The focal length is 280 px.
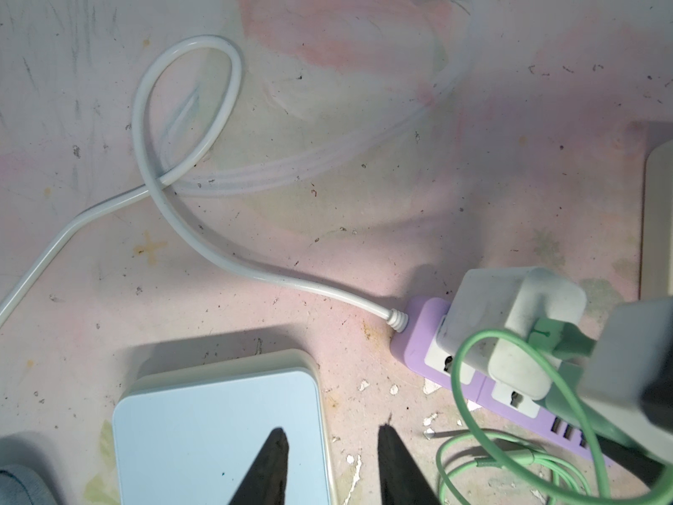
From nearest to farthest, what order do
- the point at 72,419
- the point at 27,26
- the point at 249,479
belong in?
the point at 249,479
the point at 72,419
the point at 27,26

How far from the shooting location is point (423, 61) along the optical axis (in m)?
0.230

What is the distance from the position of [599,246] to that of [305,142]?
0.796 ft

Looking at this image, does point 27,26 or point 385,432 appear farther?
point 27,26

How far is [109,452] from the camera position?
188 millimetres

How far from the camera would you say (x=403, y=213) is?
218 millimetres

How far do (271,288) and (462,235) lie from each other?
0.491 feet

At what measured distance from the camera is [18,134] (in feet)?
0.662

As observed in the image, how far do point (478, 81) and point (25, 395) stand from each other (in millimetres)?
396

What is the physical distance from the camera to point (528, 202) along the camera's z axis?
0.226 m

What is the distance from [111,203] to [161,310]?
0.079 metres

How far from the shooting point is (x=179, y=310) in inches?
7.90

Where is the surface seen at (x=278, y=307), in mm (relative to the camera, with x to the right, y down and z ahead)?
(-43, 39, 206)

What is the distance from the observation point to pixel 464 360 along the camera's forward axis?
14.6 cm

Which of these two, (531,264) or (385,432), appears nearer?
(385,432)

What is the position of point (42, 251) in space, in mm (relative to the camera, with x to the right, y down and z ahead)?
(-207, -1, 196)

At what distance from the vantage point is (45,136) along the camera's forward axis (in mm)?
203
